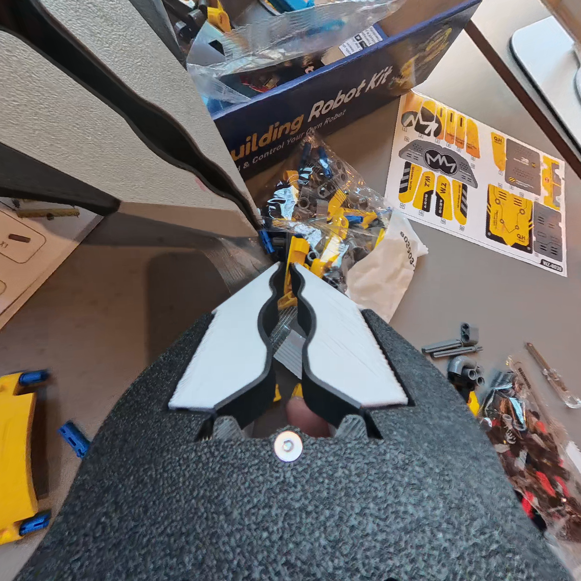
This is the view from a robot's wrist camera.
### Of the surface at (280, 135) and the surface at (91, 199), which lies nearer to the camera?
The surface at (91, 199)

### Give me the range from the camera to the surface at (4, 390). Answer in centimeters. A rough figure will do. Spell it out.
Eleven centimetres

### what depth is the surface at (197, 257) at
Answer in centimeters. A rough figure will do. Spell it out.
Fifteen centimetres

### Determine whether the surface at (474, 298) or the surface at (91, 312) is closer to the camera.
The surface at (91, 312)

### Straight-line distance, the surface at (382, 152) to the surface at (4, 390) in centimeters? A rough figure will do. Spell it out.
Twenty-eight centimetres

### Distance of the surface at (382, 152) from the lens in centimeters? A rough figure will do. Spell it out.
Twenty centimetres

